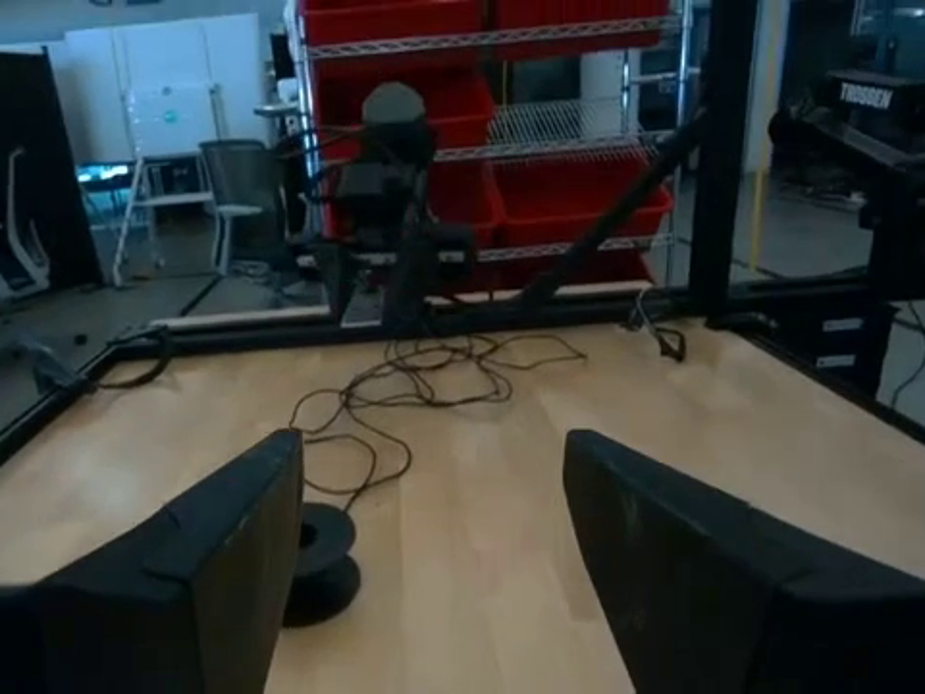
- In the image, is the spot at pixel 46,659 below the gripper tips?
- yes
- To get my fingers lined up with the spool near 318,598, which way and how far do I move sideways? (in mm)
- left 48 millimetres
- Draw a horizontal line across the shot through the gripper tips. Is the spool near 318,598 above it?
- no
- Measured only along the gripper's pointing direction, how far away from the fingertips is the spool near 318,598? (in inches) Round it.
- 7 inches
